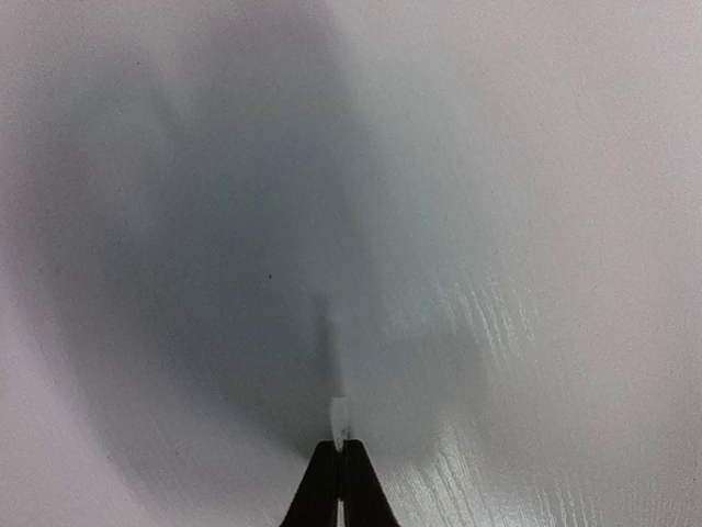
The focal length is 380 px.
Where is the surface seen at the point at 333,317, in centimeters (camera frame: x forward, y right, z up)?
(9.4, -0.2, -1.3)

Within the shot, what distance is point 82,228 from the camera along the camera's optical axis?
9.1 centimetres

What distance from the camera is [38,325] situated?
9.3cm

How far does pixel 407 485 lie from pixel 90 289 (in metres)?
0.11

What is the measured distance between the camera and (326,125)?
9.1 cm

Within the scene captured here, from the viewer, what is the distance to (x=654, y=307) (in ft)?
0.32

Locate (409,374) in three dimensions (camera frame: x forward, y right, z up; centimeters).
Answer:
(9.5, 1.8, -2.9)

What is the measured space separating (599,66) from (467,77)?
5.0 cm

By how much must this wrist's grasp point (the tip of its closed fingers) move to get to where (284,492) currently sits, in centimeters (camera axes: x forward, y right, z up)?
(0.4, -1.7, -1.6)

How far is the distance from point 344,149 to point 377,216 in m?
0.02

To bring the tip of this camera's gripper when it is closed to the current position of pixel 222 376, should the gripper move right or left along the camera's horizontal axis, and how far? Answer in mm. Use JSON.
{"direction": "left", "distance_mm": 32}

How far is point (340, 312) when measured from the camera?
94mm

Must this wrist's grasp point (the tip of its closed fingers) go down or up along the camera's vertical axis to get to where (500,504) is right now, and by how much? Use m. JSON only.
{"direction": "down", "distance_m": 0.027}

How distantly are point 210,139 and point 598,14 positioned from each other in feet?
0.44

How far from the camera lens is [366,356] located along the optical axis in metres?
0.10

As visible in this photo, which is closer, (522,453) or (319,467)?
(319,467)

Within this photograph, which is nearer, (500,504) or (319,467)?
(319,467)

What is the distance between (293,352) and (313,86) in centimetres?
6.9

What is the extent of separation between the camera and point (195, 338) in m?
0.09

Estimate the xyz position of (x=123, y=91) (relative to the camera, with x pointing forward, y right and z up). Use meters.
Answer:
(0.089, -0.064, 0.050)

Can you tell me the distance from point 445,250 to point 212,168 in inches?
2.50

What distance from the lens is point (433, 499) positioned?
0.10 m

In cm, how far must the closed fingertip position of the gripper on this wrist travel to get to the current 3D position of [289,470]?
1.7

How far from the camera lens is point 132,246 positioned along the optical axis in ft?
0.30
